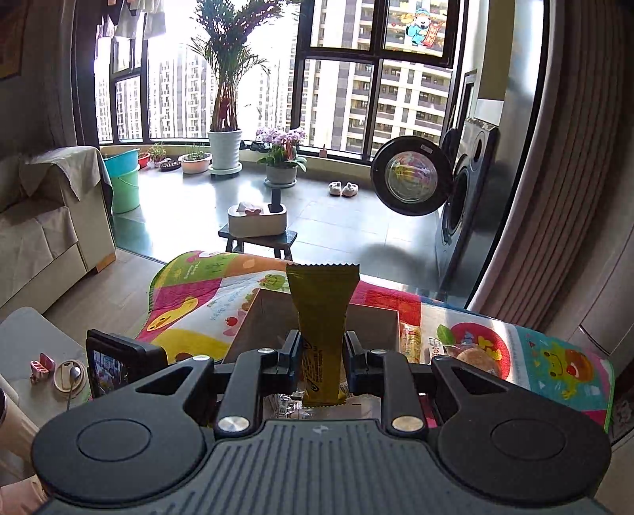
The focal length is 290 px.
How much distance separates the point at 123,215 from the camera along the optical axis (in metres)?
1.795

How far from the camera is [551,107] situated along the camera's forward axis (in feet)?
1.661

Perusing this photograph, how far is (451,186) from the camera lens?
1587mm

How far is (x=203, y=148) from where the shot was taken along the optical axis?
2.715 m

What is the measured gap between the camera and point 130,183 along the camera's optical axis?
176.6 centimetres

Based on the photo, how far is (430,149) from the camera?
60.37 inches

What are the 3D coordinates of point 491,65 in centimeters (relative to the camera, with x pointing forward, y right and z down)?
(117.1, 95.3, -113.1)

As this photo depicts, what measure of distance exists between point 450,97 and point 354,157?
1027 millimetres

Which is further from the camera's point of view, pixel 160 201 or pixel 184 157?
pixel 184 157

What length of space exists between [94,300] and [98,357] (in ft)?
4.100

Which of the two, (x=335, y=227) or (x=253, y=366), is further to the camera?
(x=335, y=227)

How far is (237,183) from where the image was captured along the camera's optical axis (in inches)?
92.52

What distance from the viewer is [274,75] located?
2274mm

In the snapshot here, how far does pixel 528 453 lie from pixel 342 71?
271.6 centimetres

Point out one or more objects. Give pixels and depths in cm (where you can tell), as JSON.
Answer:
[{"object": "tall plant", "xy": [226, 79], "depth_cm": 209.3}, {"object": "floor", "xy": [190, 210], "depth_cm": 191.1}, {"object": "windows", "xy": [254, 79]}]

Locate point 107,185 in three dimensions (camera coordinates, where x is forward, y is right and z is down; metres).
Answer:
(1.143, -1.065, -0.402)

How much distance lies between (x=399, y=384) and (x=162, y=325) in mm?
540

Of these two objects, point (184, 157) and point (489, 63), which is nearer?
point (489, 63)
